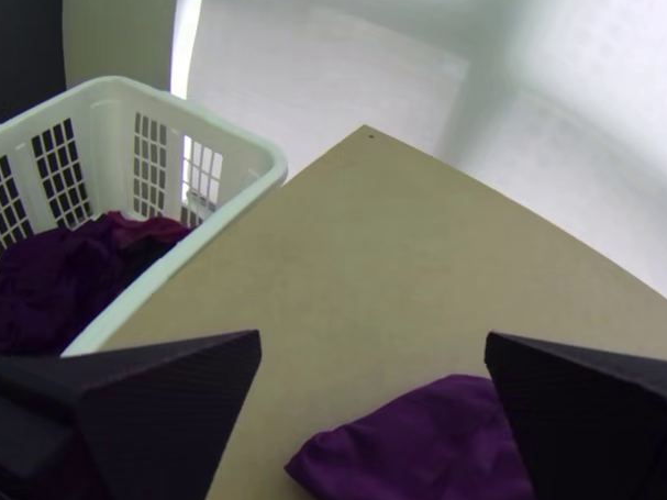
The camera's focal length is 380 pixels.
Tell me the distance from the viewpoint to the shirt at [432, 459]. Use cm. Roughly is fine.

approximately 19 cm

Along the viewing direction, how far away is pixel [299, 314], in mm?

approximately 285 mm

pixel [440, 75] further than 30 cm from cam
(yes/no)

yes

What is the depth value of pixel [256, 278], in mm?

approximately 299 mm

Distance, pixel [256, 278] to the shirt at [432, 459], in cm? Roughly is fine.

approximately 19 cm

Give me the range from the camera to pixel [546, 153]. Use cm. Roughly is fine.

approximately 49 cm

